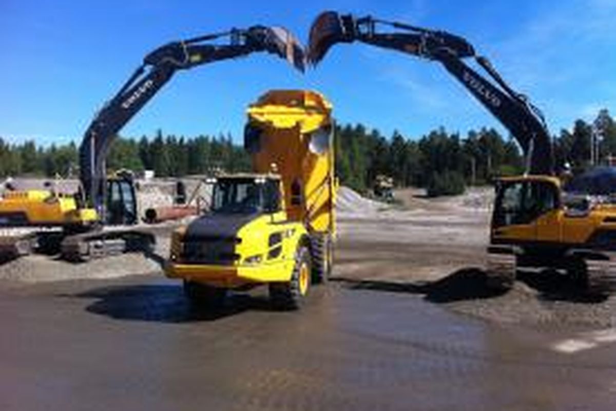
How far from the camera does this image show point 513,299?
1819 centimetres

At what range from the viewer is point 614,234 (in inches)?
723

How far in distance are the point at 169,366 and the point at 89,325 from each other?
372cm

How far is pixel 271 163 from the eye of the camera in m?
21.7

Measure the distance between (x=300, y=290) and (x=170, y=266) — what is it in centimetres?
237

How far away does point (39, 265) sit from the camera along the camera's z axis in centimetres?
2336

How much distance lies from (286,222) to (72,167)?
11.9m

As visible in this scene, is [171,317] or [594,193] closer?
[171,317]

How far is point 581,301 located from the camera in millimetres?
18094

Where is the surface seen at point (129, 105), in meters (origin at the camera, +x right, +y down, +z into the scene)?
(-4.43, -2.48, 25.09)

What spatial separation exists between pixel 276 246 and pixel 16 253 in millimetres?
9813

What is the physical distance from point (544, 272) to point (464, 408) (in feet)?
33.8

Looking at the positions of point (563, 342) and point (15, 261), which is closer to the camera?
point (563, 342)

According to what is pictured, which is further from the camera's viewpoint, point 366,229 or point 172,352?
point 366,229

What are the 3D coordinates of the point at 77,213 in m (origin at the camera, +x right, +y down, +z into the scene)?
(-5.59, 0.19, 24.50)

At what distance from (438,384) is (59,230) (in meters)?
15.9

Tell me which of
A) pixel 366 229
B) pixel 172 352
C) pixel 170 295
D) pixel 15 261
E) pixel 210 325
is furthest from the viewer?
pixel 366 229

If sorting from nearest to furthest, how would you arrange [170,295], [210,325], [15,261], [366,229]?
[210,325], [170,295], [15,261], [366,229]

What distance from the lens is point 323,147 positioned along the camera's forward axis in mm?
21625

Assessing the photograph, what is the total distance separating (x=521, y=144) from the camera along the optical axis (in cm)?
2195

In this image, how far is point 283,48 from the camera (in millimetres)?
23812

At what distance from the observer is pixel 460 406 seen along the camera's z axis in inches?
417

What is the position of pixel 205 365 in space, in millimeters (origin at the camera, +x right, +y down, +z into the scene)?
(-1291, 2006, 12664)
